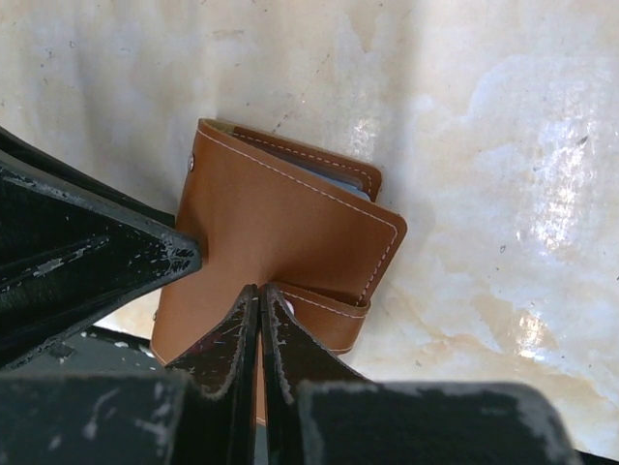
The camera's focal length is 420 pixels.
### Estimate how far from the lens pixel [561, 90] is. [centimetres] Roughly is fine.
13 cm from the camera.

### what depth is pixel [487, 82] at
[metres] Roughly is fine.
Somewhere near 0.14 m.

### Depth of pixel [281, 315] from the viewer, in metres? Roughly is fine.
The camera is 0.11 m from pixel [281, 315].

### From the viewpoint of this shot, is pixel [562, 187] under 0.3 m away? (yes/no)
yes

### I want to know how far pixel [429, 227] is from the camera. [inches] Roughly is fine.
Roughly 6 in.

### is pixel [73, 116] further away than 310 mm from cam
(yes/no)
no

